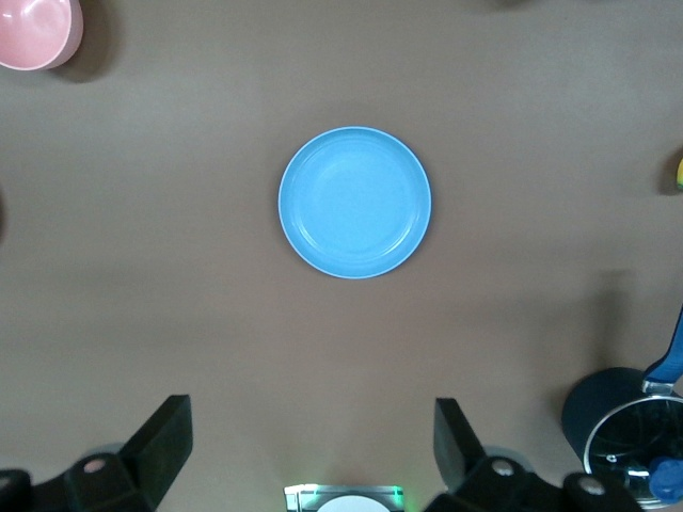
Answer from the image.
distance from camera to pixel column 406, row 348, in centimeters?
61.3

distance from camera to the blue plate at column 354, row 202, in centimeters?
55.6

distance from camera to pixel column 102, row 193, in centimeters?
57.9

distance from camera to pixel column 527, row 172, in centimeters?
54.2

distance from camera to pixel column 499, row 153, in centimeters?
53.8

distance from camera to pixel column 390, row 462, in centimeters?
66.3

